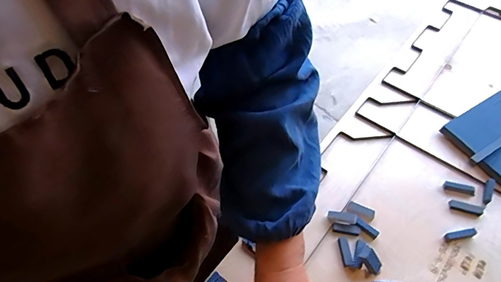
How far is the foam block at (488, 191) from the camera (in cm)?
53.7
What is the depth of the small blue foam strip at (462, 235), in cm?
49.5
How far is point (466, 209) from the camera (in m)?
0.518
